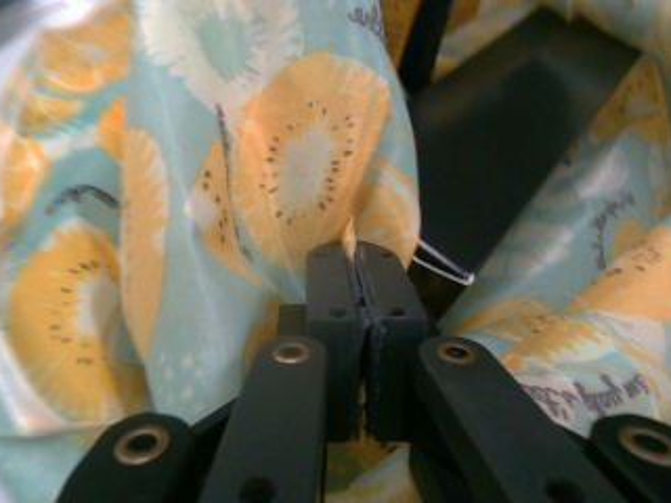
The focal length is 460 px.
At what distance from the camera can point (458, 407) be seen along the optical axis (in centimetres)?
6.0

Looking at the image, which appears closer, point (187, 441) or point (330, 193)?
point (187, 441)

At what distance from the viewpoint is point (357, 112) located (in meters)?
0.108

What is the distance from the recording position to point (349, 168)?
104mm

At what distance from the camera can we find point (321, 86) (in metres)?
0.106

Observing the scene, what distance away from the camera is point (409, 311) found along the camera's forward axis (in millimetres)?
79

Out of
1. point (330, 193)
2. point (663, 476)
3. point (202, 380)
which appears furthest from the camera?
point (330, 193)

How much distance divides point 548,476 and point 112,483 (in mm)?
48

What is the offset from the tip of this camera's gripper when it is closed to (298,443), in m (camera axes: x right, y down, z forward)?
(-0.006, 0.016, -0.059)

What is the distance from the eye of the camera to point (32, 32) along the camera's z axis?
0.712ft

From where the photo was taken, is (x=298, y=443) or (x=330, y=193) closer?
(x=298, y=443)

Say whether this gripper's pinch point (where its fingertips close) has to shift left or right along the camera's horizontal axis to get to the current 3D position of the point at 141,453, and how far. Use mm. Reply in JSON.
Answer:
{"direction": "left", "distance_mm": 26}

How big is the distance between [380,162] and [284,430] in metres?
0.073

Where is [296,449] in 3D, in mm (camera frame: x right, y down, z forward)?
(-5, 24, 54)

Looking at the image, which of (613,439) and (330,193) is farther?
(330,193)

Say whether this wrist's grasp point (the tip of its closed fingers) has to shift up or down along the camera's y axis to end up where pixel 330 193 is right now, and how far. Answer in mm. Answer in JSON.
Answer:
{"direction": "up", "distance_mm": 20}

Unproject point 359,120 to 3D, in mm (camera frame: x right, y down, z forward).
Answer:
(5, -31, 108)

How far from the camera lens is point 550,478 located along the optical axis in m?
0.050

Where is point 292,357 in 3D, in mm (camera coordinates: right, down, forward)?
(-7, 16, 70)

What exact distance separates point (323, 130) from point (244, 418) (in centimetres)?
6.9

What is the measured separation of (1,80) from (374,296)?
8.29 inches

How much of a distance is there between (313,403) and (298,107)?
0.222 ft

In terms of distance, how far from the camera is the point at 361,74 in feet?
0.358

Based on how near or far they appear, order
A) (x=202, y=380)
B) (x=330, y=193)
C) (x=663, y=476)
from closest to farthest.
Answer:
(x=663, y=476) < (x=202, y=380) < (x=330, y=193)

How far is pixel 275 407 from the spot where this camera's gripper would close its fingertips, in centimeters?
5.7

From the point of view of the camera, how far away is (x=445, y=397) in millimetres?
63
